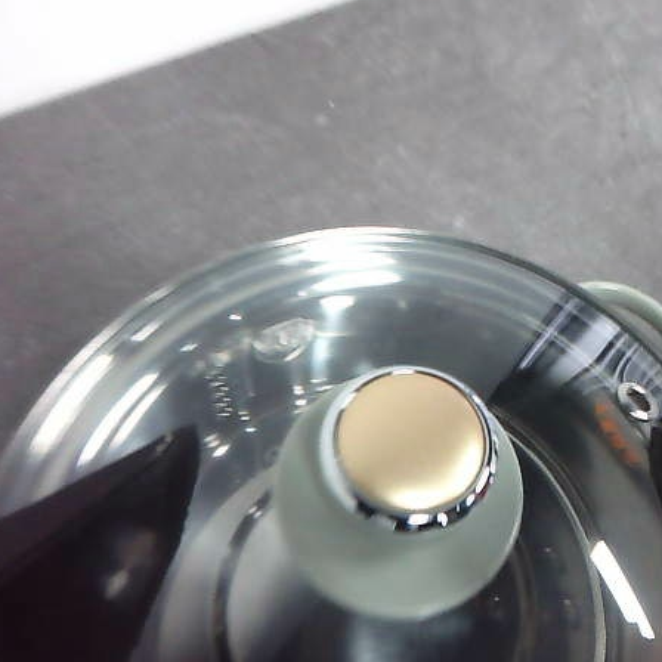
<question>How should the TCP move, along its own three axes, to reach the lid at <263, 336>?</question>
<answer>6.5 cm left, 3.2 cm down, 13.0 cm forward</answer>
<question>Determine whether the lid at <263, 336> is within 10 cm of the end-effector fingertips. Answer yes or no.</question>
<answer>No</answer>
